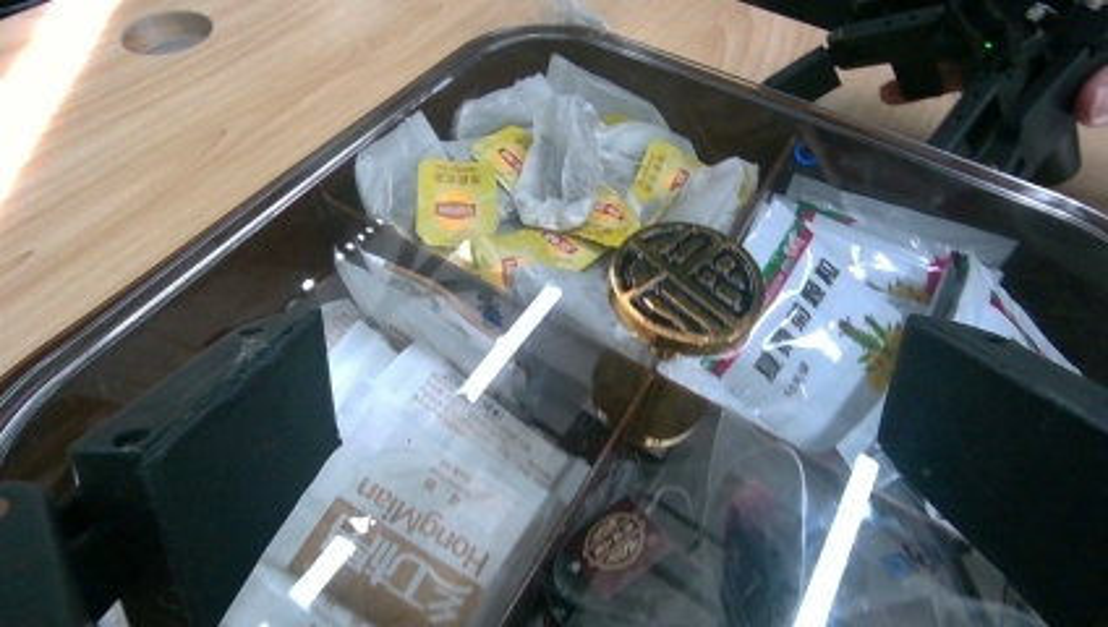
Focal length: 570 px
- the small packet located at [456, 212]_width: 0.026m.
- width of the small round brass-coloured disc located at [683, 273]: 0.031m.
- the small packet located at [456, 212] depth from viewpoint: 0.201m.
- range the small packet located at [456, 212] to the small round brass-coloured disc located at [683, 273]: 0.105m.
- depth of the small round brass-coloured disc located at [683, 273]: 0.121m.
